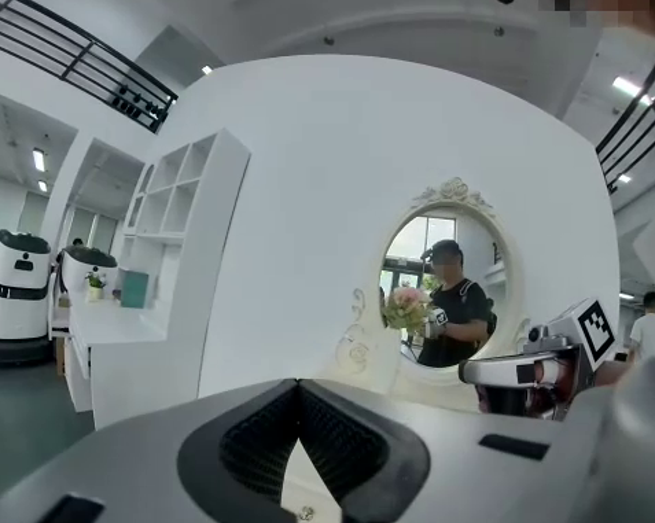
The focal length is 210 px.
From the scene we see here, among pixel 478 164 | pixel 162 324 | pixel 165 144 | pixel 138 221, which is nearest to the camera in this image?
pixel 478 164

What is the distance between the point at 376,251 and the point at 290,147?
0.787 metres

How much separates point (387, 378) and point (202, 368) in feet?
3.324

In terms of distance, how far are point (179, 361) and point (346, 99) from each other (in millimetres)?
1693

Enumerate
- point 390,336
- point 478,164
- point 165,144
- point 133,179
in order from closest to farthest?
point 390,336 < point 478,164 < point 165,144 < point 133,179

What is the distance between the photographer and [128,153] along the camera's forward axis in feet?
6.214

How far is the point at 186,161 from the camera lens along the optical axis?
106.6 cm

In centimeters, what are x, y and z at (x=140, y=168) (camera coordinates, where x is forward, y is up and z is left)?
(223.6, 145.9, 269.3)

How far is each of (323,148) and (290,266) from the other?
2.046ft

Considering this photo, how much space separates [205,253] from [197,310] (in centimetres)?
31.3

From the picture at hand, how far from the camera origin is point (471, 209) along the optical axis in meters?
0.687

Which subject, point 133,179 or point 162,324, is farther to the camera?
point 133,179

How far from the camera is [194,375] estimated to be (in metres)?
0.915

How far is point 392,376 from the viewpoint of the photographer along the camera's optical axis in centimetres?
57.1

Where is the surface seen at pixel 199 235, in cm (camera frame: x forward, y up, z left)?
(94.0, 14.3, 64.6)

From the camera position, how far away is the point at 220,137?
984 millimetres

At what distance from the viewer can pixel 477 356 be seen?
1.949 ft

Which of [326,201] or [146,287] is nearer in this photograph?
[326,201]

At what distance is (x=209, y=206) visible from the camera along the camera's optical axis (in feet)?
3.216

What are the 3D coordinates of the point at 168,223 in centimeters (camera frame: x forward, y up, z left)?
(101.2, 24.5, 92.8)

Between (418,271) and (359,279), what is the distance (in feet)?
0.724

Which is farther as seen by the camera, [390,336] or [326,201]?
[326,201]

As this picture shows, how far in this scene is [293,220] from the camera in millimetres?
970
